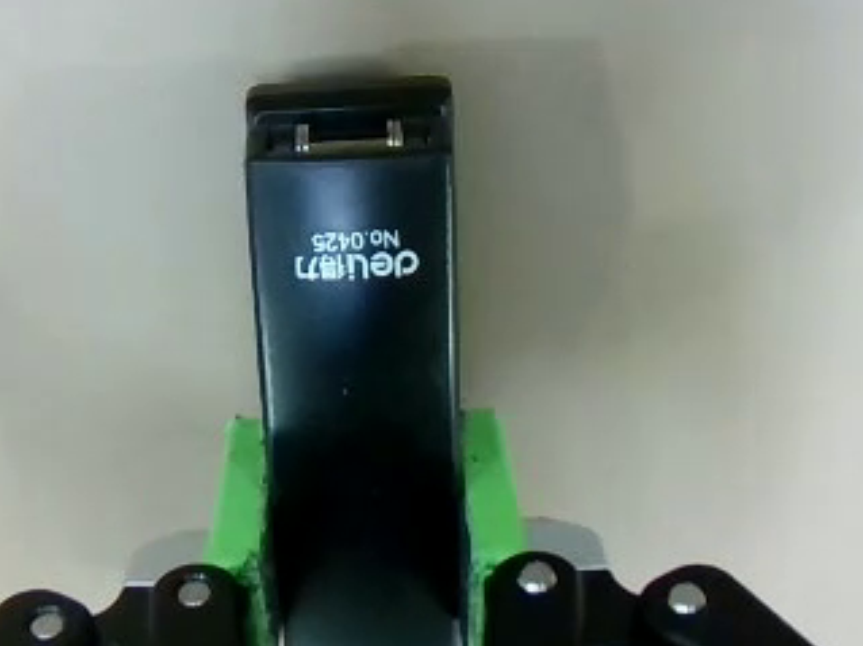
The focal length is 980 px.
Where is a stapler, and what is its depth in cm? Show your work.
Pixel: (355, 425)
Endpoints: (265, 438), (462, 429)
Size in pixels = sqrt((462 - 265)**2 + (438 - 429)**2) = 197 px
Real size ~ 2.7 cm
Distance from the camera = focal length * real size / size in pixels = 980 * 2.7 / 197 = 13.4 cm
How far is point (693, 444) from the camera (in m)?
0.193
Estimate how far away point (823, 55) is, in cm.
16.0
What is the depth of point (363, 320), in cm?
12.6
